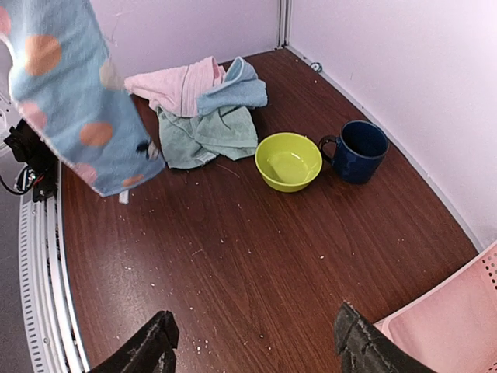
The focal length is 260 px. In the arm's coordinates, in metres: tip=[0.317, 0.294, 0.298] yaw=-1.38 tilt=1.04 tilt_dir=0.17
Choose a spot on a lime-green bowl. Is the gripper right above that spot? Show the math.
Lime-green bowl: pixel (289, 161)
Where the gripper would land: (253, 343)
Offset right in the image ~ 0.069 m
Offset up in the image ~ 0.305 m
Image right, in the arm's axes = (cos(yaw), sin(yaw)) = (cos(-1.38), sin(-1.38)) = (0.190, -0.982)
Image up, in the arm's axes = (-sin(yaw), cos(yaw)) = (0.982, 0.190)
Move = offset right * image right + offset up * image up = 0.069 * (0.190, -0.982) + 0.305 * (0.982, 0.190) = (0.313, -0.010) m
New position = tip + move = (0.317, 0.294) + (0.313, -0.010) = (0.630, 0.284) m
Distance to move = sqrt(0.313**2 + (-0.010)**2) = 0.313 m
Lined up (within 0.02 m)? 0.313 >= 0.02, so no
